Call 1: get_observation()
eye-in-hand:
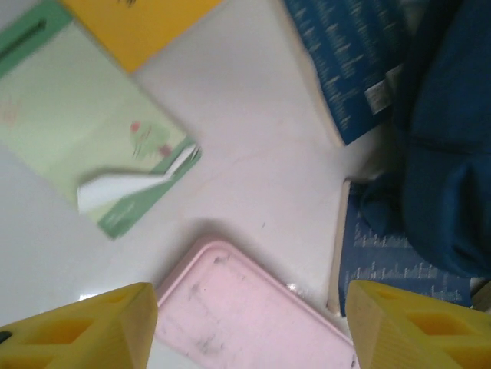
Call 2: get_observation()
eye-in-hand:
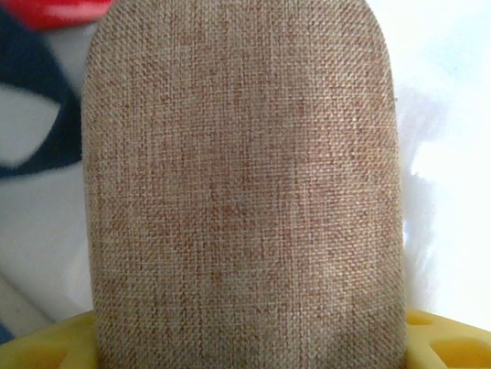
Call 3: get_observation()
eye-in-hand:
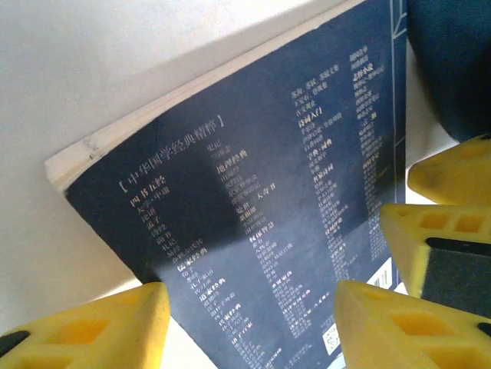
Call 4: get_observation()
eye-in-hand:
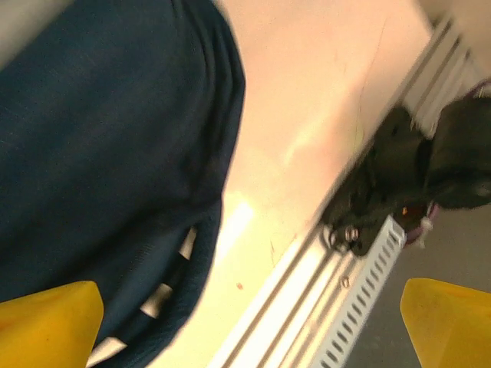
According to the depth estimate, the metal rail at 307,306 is 29.1 centimeters from the camera.
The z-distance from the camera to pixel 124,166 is 21.7 centimeters.
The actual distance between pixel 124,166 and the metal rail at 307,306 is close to 21.1 centimeters.
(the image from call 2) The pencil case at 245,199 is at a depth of 6.0 centimeters.
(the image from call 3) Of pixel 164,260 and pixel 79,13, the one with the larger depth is pixel 164,260.
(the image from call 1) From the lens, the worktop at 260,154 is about 26.6 centimeters away.
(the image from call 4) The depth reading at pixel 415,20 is 42.5 centimeters.
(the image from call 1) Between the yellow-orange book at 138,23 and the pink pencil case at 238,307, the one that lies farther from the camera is the pink pencil case.
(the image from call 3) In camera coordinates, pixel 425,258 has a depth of 10.7 centimeters.
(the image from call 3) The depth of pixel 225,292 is 10.9 centimeters.
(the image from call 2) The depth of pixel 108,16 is 6.4 centimeters.
